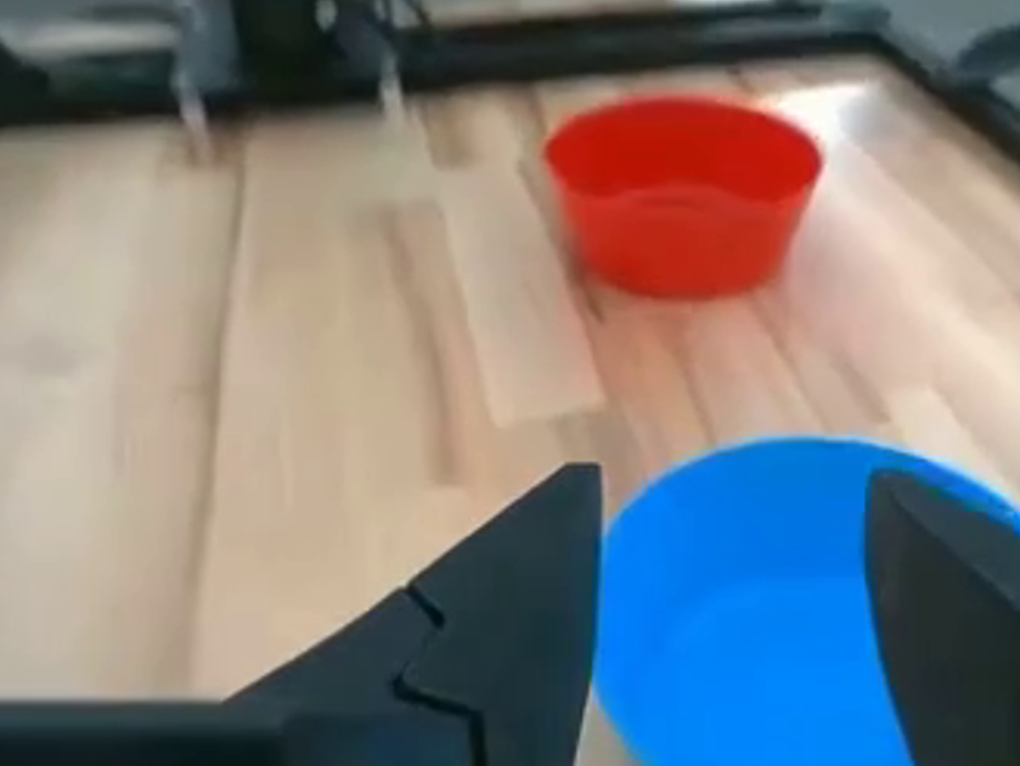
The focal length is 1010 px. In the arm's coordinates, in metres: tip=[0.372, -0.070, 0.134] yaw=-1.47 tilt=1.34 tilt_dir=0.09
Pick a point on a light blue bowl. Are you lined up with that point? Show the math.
Light blue bowl: at (807, 621)
Going straight down, the gripper lands: below the image
Error right in the image ~ 0.034 m
Error up in the image ~ 0.109 m
Image right, in the arm's axes = (cos(yaw), sin(yaw)) = (cos(-1.47), sin(-1.47)) = (0.101, -0.995)
Image up, in the arm's axes = (-sin(yaw), cos(yaw)) = (0.995, 0.101)
Move = error right * image right + error up * image up = 0.034 * (0.101, -0.995) + 0.109 * (0.995, 0.101) = (0.112, -0.023) m
New position = tip + move = (0.372, -0.070) + (0.112, -0.023) = (0.484, -0.093) m
Distance to move = sqrt(0.112**2 + (-0.023)**2) = 0.114 m
Lined up (within 0.02 m)? 0.114 >= 0.02, so no
